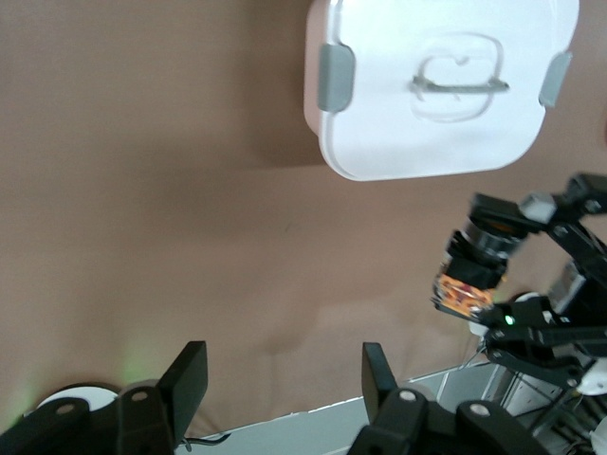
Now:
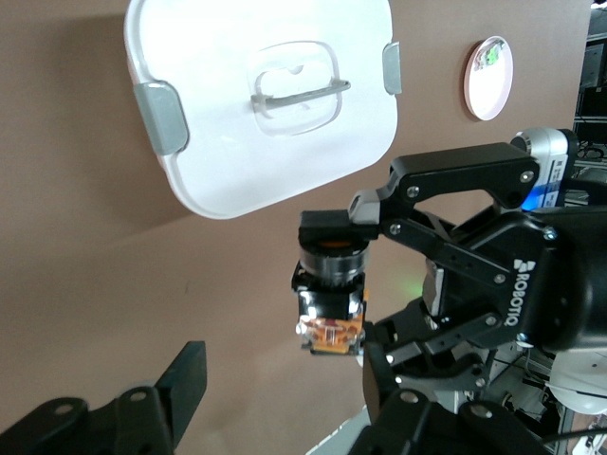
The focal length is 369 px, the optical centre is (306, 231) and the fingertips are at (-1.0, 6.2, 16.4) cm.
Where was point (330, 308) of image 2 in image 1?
[471, 276]
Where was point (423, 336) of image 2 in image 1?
[539, 325]
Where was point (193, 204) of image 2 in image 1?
[332, 159]
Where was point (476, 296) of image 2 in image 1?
[604, 308]
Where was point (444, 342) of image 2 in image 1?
[557, 336]
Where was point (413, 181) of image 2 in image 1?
[595, 197]
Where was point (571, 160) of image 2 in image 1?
out of view
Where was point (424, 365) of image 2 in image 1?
[523, 351]
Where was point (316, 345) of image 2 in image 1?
[444, 302]
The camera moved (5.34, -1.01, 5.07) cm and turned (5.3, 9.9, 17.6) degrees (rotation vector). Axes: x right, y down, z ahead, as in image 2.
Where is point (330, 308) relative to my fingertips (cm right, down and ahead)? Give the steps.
Same point in image 1: (471, 276)
Lens distortion: small
Without the rotation = (471, 276) rotated by (-5.3, -9.9, -17.6) degrees = (412, 267)
Parallax in x = 412 − 330 = 82 px
Pixels from centre = 412 − 306 = 106 px
Depth = (focal length × move right − pixels from centre × move ahead) / parallax = (369 × 5.34 − 106 × 5.07) / 82 = (1970.46 − 537.42) / 82 = 1433.04 / 82 = 17.5 cm
Right of the camera = (x − centre x) × depth / focal length = (330 − 306) × 17.5 / 369 = 1.1 cm
Down from the camera = (y − centre y) × depth / focal length = (308 − 231) × 17.5 / 369 = 3.7 cm
From the fingertips = (right, down, depth) − fingertips = (1.1, 3.7, 17.5) − (-1.0, 6.2, 16.4) = (2.1, -2.5, 1.1) cm
Between the fingers? no
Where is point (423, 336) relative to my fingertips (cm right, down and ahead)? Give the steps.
Same point in image 1: (539, 325)
Lens distortion: small
Without the rotation = (539, 325) rotated by (-5.3, -9.9, -17.6) degrees = (482, 290)
Parallax in x = 482 − 423 = 59 px
Pixels from centre = 482 − 306 = 176 px
Depth = (focal length × move right − pixels from centre × move ahead) / parallax = (369 × 5.34 − 176 × 5.07) / 59 = (1970.46 − 892.32) / 59 = 1078.14 / 59 = 18.3 cm
Right of the camera = (x − centre x) × depth / focal length = (423 − 306) × 18.3 / 369 = 5.8 cm
Down from the camera = (y − centre y) × depth / focal length = (336 − 231) × 18.3 / 369 = 5.2 cm
From the fingertips = (right, down, depth) − fingertips = (5.8, 5.2, 18.3) − (-1.0, 6.2, 16.4) = (6.8, -1.0, 1.9) cm
Between the fingers? no
